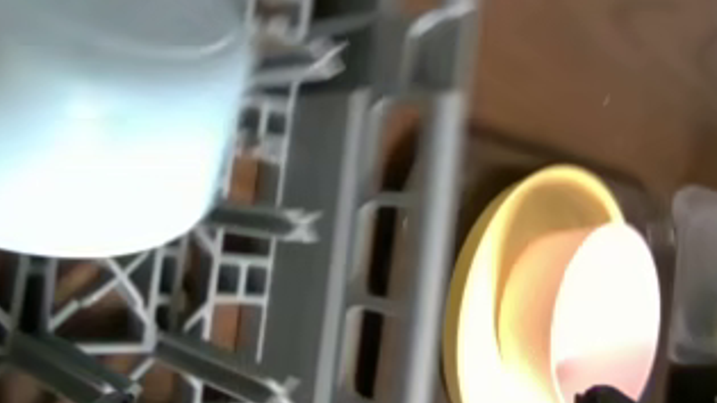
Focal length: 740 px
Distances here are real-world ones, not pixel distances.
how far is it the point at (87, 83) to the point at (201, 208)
about 5.0cm
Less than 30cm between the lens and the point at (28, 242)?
yes
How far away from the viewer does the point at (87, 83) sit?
about 15.9cm
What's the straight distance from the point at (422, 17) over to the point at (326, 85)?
about 5.5cm
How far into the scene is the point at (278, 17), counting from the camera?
about 32.4cm
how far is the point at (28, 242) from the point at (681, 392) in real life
about 57.0cm
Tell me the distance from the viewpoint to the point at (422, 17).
about 27.3cm
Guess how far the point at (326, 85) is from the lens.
about 30.7cm
